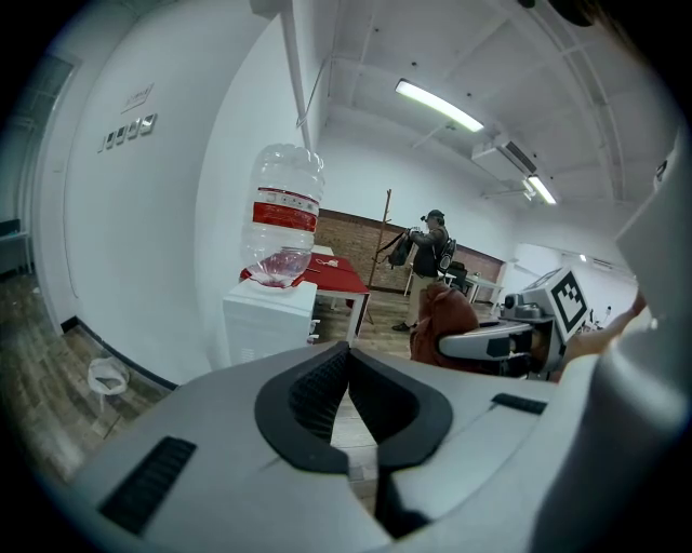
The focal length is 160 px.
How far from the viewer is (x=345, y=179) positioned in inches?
103.92

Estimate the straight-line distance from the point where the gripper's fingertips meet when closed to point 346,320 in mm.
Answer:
1939

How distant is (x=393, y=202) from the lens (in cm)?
284.2

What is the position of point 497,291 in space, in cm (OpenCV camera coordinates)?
(442.5, 57.9, 372.2)

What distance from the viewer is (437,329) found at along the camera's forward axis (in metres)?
0.154

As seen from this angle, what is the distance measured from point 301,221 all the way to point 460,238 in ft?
12.809

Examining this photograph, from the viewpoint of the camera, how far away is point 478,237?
3280 millimetres

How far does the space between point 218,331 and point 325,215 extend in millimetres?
2546

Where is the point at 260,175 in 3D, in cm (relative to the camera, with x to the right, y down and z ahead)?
(-23.9, -26.8, 38.7)

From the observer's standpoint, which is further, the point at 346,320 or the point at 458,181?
the point at 458,181

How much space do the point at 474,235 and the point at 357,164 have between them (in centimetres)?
310.2

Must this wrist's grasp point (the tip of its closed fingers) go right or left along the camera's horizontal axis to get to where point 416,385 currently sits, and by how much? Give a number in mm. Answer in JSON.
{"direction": "right", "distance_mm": 24}

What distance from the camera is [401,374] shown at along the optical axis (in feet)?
0.232

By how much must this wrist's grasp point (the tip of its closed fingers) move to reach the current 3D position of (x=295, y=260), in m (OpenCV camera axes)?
(-0.161, -0.085, 0.375)

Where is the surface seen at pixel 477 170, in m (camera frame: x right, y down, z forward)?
(2.913, -2.248, 2.684)

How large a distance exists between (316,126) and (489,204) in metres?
4.171

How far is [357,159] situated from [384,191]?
76.1 centimetres

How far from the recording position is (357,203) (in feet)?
9.129

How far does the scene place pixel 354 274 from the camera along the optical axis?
1.367m

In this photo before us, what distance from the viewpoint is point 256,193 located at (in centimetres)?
39.1

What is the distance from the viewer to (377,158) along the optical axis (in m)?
2.600

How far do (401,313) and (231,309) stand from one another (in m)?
2.412

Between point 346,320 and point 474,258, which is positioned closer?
point 346,320

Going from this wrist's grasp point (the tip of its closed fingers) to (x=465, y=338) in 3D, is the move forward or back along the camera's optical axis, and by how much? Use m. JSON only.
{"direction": "forward", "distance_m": 0.024}

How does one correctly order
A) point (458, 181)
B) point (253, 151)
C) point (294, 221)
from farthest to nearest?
1. point (458, 181)
2. point (253, 151)
3. point (294, 221)

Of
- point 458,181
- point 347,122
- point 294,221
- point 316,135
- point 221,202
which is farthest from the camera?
point 458,181

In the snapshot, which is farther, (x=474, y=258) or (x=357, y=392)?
(x=474, y=258)
